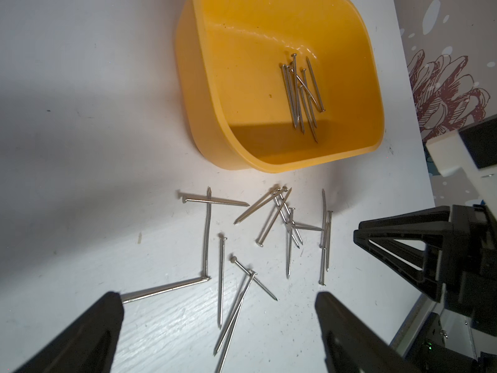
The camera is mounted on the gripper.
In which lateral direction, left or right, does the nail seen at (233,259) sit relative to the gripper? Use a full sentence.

To bring the tool in line with the nail seen at (233,259), nudge it right.

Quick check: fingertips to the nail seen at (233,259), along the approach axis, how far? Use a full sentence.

In the gripper's forward direction, the gap from the tips to the nail seen at (233,259) measures 8.3 centimetres.

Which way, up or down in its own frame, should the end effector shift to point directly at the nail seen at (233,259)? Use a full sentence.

For pointing at the nail seen at (233,259), the required vertical shift in gripper coordinates is down.

